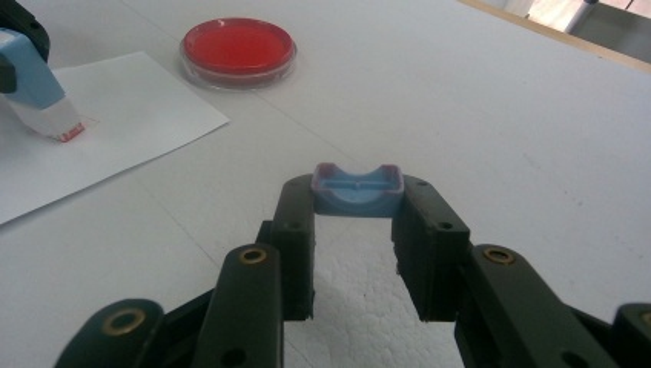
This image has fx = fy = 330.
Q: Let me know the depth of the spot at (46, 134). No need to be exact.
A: 0.17 metres
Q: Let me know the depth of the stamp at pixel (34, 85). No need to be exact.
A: 0.15 metres
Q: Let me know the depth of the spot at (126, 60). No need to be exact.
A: 0.23 metres
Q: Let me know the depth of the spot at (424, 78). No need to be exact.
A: 0.26 metres
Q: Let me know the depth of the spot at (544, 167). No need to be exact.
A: 0.20 metres
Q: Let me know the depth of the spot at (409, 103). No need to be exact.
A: 0.23 metres
